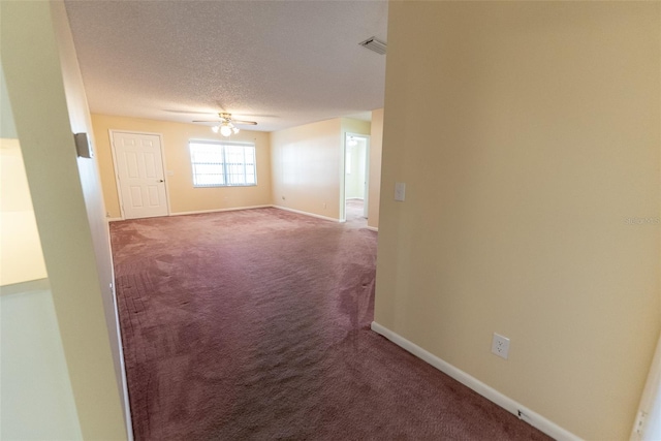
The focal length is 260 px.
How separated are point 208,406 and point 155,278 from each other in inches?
82.0

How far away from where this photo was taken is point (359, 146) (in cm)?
1040

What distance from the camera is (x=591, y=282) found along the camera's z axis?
42.6 inches

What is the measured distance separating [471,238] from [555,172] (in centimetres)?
47

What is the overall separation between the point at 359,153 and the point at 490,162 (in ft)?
30.8

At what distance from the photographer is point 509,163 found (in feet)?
4.10

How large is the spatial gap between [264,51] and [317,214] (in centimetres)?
456

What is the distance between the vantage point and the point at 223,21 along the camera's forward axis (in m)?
1.95

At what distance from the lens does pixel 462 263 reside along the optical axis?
1.48 m

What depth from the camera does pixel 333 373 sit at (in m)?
1.62

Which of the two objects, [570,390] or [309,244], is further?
[309,244]

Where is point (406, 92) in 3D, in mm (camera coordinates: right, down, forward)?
(472, -797, 1629)

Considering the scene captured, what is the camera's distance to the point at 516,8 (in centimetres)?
115

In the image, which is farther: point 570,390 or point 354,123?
point 354,123

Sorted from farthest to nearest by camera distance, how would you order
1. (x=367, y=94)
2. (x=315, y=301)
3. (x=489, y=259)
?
(x=367, y=94), (x=315, y=301), (x=489, y=259)

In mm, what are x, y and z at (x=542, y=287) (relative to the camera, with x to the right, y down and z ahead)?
(980, 310, 1209)

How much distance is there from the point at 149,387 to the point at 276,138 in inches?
279

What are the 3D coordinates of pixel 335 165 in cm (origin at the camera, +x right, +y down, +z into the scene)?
(11, -127, 607)

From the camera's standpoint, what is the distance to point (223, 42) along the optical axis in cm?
228

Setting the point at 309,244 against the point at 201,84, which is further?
the point at 309,244

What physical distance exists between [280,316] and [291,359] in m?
0.54

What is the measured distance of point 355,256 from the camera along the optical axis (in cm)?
380

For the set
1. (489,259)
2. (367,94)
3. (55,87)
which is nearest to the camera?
(55,87)
